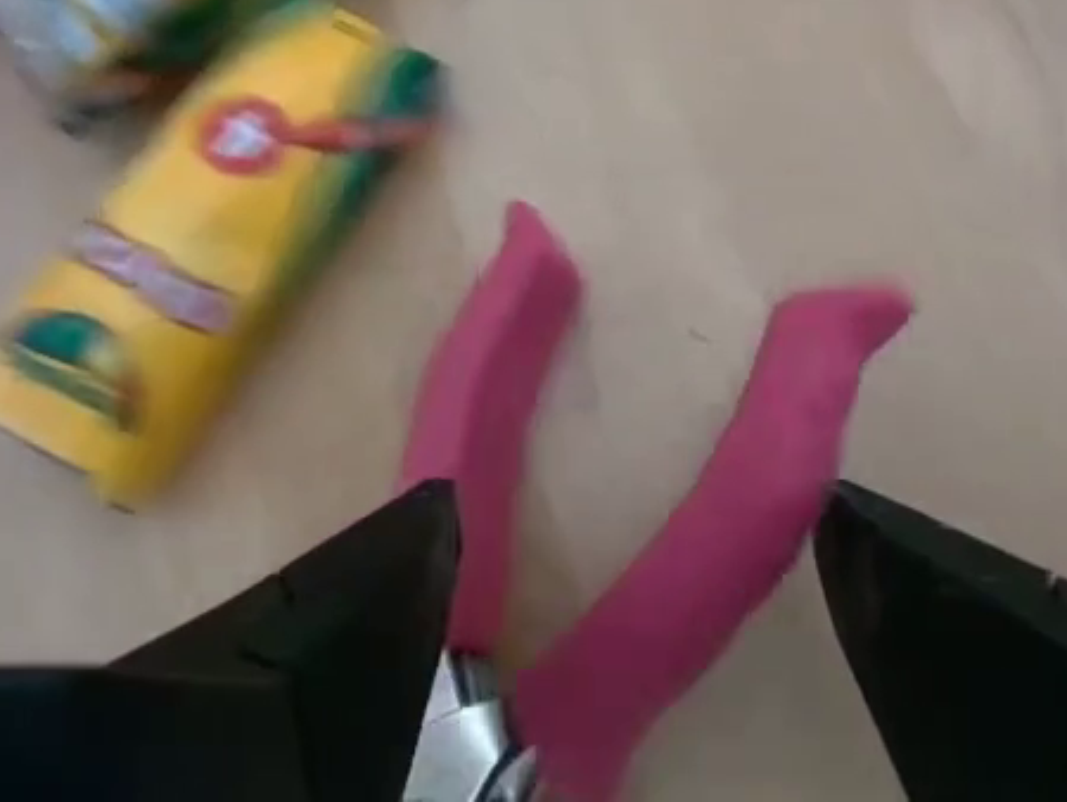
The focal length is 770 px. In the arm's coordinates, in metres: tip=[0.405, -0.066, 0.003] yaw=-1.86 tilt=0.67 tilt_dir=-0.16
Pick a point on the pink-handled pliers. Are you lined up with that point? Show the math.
Pink-handled pliers: pixel (541, 734)
Going straight down, the gripper lands at: (635, 515)
Offset right in the image ≈ -0.011 m
Offset up in the image ≈ -0.028 m
Image right, in the arm's axes = (cos(yaw), sin(yaw)) = (cos(-1.86), sin(-1.86)) = (-0.285, -0.958)
Image up, in the arm's axes = (-sin(yaw), cos(yaw)) = (0.958, -0.285)
Move = offset right · image right + offset up · image up = -0.011 · (-0.285, -0.958) + (-0.028) · (0.958, -0.285) = (-0.024, 0.019) m
Target = tip + move = (0.405, -0.066) + (-0.024, 0.019) = (0.381, -0.047) m
Distance to move = √((-0.024)² + 0.019²) = 0.031 m
Lined up (within 0.02 m)? 0.031 ≥ 0.02, so no
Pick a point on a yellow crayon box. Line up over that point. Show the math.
Yellow crayon box: pixel (105, 373)
Going straight down, the gripper lands at: (635, 515)
Offset right in the image ≈ -0.076 m
Offset up in the image ≈ 0.019 m
Image right, in the arm's axes = (cos(yaw), sin(yaw)) = (cos(-1.86), sin(-1.86)) = (-0.285, -0.958)
Image up, in the arm's axes = (-sin(yaw), cos(yaw)) = (0.958, -0.285)
Move = offset right · image right + offset up · image up = -0.076 · (-0.285, -0.958) + 0.019 · (0.958, -0.285) = (0.040, 0.067) m
Target = tip + move = (0.405, -0.066) + (0.040, 0.067) = (0.445, 0.001) m
Distance to move = √(0.040² + 0.067²) = 0.078 m
Already lined up (within 0.02 m)? 0.078 ≥ 0.02, so no
